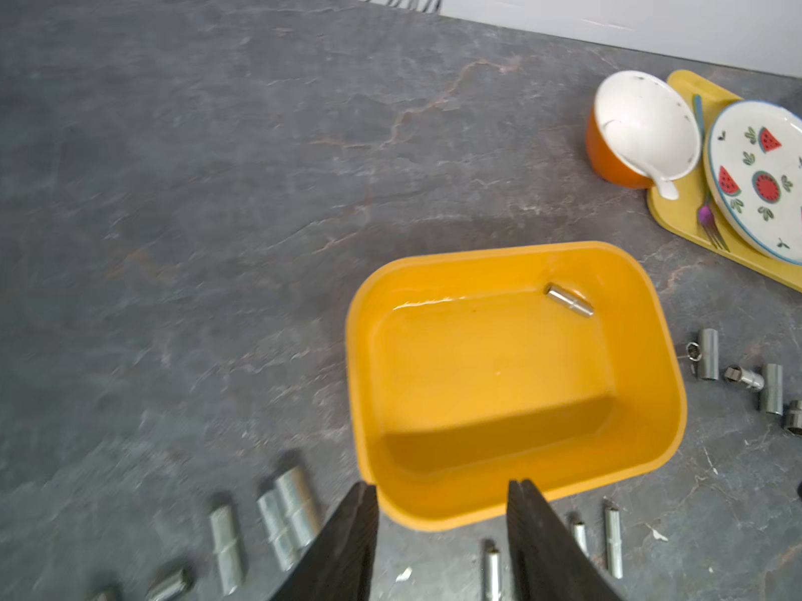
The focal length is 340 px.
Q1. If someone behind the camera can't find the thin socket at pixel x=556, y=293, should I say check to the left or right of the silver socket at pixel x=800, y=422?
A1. left

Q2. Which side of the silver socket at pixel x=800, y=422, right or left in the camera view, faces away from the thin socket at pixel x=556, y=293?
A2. right

